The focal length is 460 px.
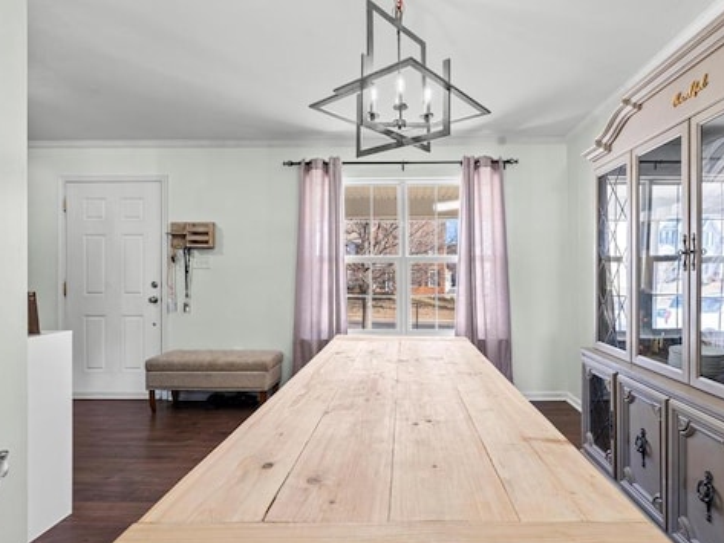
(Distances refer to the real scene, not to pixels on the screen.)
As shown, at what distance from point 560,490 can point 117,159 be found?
4829 mm

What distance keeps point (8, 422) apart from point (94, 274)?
114 inches

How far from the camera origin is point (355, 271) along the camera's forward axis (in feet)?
14.4

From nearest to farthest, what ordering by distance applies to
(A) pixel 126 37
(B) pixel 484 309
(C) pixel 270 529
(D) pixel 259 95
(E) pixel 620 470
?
(C) pixel 270 529
(E) pixel 620 470
(A) pixel 126 37
(D) pixel 259 95
(B) pixel 484 309

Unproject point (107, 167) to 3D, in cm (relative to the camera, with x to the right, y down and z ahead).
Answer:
(-234, -96, 453)

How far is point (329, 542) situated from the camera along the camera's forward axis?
0.55 metres

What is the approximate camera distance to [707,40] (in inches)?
62.0

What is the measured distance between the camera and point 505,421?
3.25 ft

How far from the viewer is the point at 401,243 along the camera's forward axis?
4.34 metres

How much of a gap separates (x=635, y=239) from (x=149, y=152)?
4133 millimetres

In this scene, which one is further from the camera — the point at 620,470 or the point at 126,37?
the point at 126,37

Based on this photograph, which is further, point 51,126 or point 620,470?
point 51,126

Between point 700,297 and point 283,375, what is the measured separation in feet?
11.3

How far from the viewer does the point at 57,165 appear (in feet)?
15.0

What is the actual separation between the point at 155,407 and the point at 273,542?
3961 mm

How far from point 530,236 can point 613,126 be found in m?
1.88

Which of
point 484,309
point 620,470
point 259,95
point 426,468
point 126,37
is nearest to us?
point 426,468

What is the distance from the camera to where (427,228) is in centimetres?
432

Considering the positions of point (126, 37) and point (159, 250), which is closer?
point (126, 37)

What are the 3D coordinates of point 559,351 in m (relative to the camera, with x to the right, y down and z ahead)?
(1.80, 0.73, 4.06)

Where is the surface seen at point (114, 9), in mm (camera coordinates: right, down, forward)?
(-1181, -1254, 2380)

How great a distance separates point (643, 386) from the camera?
186 centimetres

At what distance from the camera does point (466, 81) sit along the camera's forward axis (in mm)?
3030
